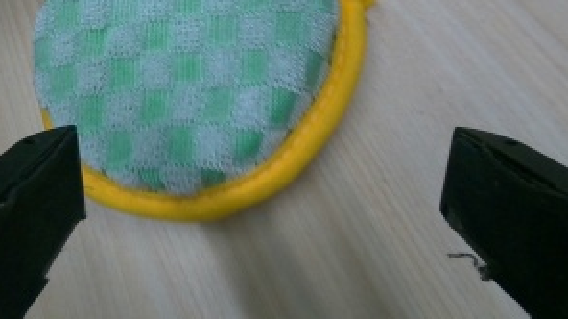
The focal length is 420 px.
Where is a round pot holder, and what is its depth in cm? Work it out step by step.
Pixel: (200, 27)
Edges: (36, 65), (364, 49)
Apparent size = sqrt((364 - 36)^2 + (65 - 49)^2) = 328 px
True size: about 10.8 cm
Distance = focal length * true size / apparent size = 420 * 10.8 / 328 = 13.8 cm
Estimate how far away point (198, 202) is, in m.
0.129
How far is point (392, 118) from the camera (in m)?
0.143
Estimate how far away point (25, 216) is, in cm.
7.1
